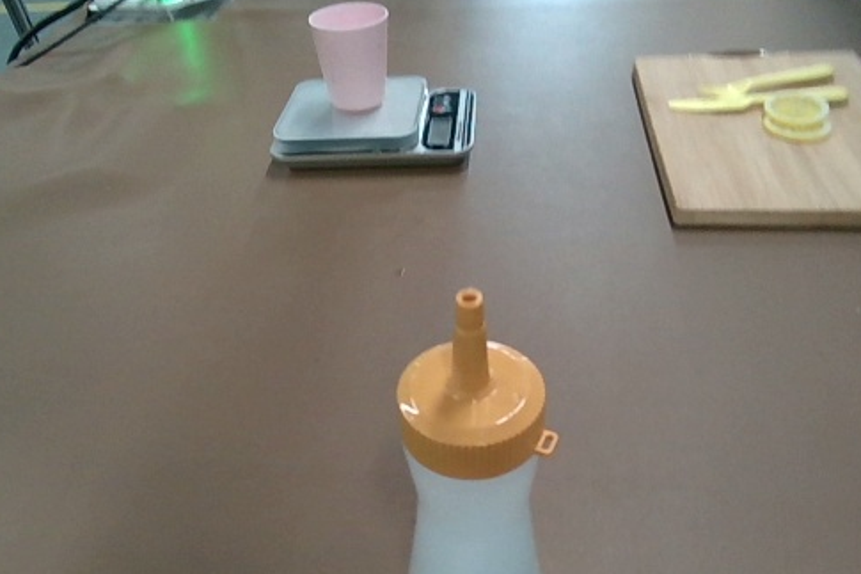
Could you tell me the width of the cup @ 350,31? The real width of the cup @ 350,31 is roughly 2.5 inches.
How much length does the cup @ 350,31 have? At its longest, the cup @ 350,31 measures roughly 4.0 inches.
Which is farther out, the bottle @ 471,395 or the cup @ 350,31? Of the bottle @ 471,395 and the cup @ 350,31, the one with the larger depth is the cup.
